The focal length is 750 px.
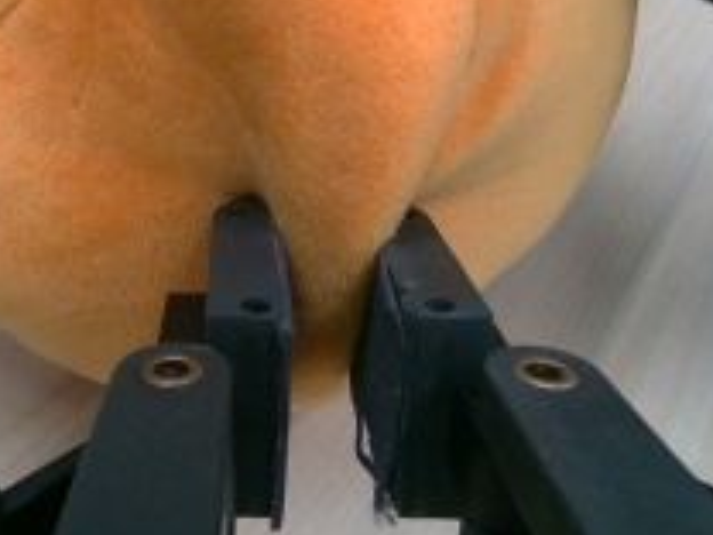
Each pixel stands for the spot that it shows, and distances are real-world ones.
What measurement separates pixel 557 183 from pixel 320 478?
7.8cm

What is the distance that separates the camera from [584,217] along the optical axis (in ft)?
0.777

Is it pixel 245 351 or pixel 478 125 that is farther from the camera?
pixel 478 125

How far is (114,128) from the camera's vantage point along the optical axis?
94 millimetres

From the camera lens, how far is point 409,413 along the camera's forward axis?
8.2cm

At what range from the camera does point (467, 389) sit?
0.263 ft

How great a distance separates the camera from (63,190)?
0.097m

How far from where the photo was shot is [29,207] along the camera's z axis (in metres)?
0.097

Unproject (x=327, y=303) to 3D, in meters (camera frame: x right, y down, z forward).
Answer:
(-0.004, 0.005, 0.097)

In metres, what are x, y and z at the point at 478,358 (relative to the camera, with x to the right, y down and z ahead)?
(0.012, 0.009, 0.080)

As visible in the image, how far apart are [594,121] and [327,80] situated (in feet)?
0.200

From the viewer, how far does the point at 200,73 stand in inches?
3.51

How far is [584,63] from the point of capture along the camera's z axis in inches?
4.49

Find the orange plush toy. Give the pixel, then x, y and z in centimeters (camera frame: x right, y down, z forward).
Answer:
(262,29), at (-1.1, -2.7, 8.3)

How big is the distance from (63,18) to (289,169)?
36 millimetres

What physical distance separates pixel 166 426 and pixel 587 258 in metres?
0.184

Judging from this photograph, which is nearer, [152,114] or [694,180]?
[152,114]

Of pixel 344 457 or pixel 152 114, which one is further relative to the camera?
pixel 344 457
